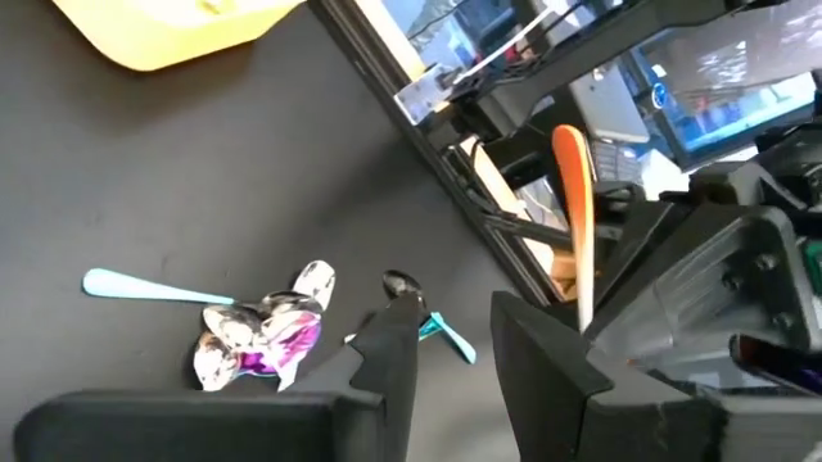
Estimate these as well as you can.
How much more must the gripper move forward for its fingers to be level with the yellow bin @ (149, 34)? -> Along the tool axis, the yellow bin sits beyond the tool tip by 232 mm.
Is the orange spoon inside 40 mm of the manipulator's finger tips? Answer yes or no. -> no
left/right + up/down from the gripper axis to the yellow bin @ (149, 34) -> The sideways and vertical offset from the gripper's axis to the yellow bin @ (149, 34) is 203 mm to the left and 91 mm up.
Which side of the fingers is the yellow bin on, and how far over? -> For the fingers to line up with the yellow bin, the hand should shift 203 mm to the left.
